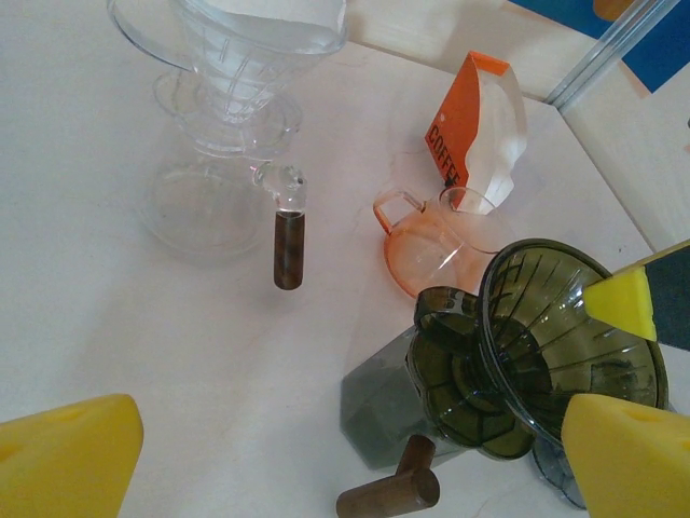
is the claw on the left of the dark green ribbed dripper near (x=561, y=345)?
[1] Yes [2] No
[1]
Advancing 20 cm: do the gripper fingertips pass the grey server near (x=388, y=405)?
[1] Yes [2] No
[1]
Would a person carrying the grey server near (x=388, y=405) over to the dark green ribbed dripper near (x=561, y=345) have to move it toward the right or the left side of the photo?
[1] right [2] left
[1]
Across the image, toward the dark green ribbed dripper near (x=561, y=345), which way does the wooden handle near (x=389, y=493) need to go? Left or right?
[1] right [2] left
[1]
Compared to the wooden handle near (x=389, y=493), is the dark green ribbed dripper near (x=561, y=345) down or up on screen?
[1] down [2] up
[2]
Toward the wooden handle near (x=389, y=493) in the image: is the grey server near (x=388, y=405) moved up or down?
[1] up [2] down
[2]
